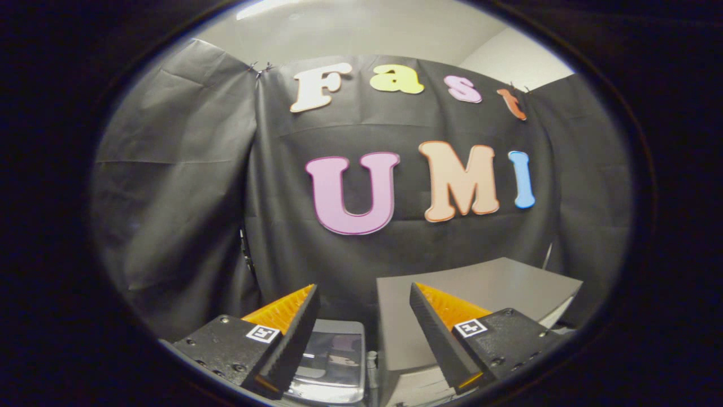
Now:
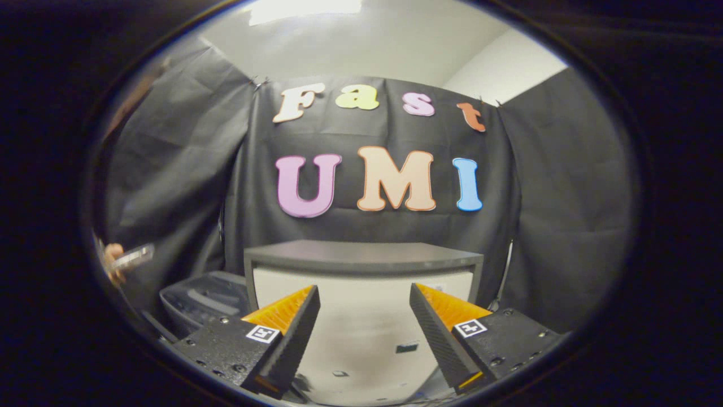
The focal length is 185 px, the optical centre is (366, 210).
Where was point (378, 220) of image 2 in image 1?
[444, 230]
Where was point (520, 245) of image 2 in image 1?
[560, 240]
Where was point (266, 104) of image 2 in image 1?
[276, 91]
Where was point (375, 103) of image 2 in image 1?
[419, 86]
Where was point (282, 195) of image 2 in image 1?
[321, 209]
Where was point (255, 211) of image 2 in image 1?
[290, 233]
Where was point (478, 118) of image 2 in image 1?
[518, 105]
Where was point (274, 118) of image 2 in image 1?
[292, 108]
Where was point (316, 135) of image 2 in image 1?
[357, 127]
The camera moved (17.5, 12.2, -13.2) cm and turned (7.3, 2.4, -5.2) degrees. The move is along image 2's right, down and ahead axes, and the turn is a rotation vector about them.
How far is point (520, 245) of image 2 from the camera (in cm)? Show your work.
Match in image 1: (560, 240)
Lens distortion: too large to triangulate
Depth by eye ≈ 68.0 cm
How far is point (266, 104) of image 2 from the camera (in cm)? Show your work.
Match in image 1: (276, 91)
Lens distortion: too large to triangulate
Depth by eye ≈ 70.9 cm
